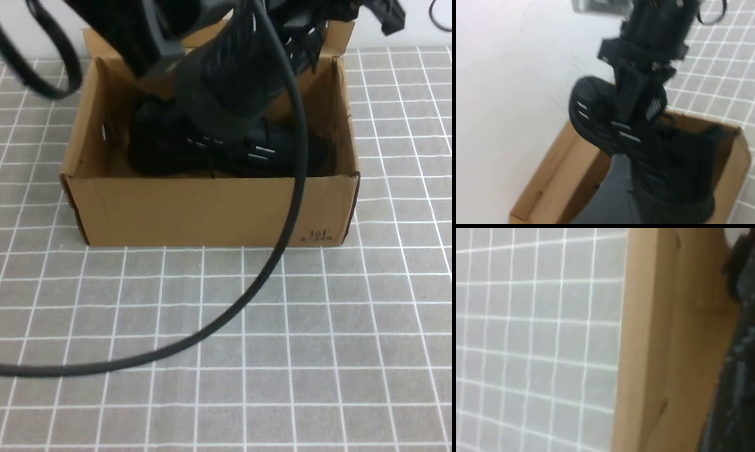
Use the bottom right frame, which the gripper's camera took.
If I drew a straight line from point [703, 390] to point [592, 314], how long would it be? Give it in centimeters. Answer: 20.7 cm.
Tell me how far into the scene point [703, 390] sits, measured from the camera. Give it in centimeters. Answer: 42.7 cm.
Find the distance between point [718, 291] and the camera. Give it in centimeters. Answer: 42.7 cm.
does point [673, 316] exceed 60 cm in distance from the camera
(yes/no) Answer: No.
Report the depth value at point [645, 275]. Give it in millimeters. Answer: 381 mm.
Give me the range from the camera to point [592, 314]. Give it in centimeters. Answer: 61.0 cm.
